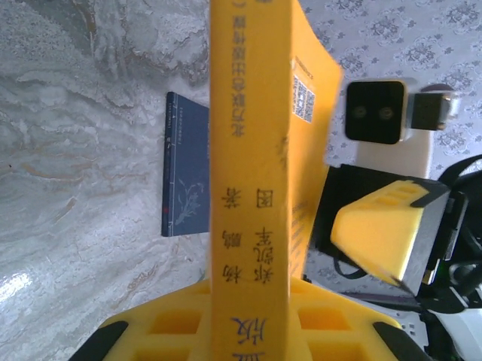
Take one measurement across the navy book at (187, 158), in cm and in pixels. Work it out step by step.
Actual size ~ 18.6 cm
Endpoints: (185, 234), (189, 100)
Size in pixels = sqrt((189 - 185)**2 + (234 - 100)**2) = 134 px
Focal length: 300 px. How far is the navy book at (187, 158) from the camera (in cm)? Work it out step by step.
Distance from the camera = focal length * actual size / size in pixels = 300 * 18.6 / 134 = 41.6 cm
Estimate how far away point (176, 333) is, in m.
0.066
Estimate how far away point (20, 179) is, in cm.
21.3
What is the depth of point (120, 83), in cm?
30.9
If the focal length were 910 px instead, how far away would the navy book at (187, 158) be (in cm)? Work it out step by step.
Distance from the camera = focal length * actual size / size in pixels = 910 * 18.6 / 134 = 126.3 cm
